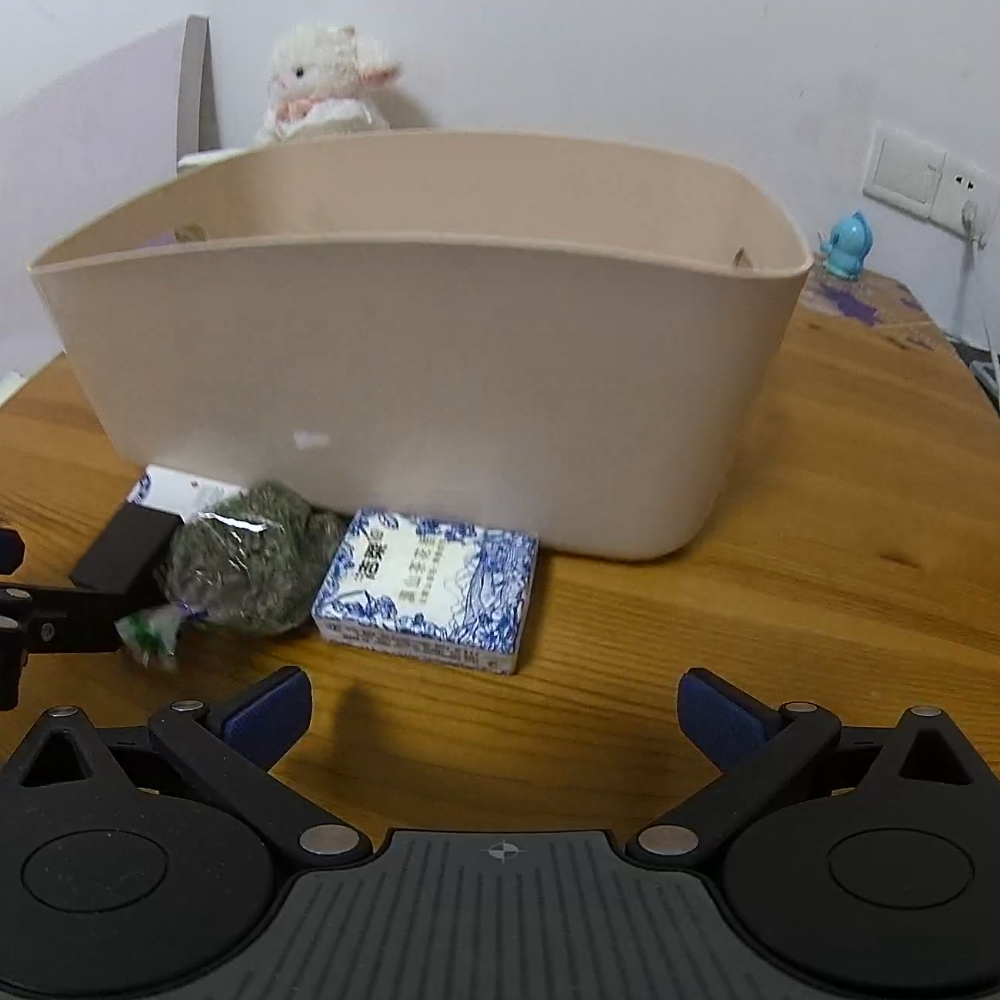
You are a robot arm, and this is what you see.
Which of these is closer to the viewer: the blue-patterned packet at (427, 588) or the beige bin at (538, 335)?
The beige bin
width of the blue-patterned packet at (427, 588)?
Approx. 64 millimetres
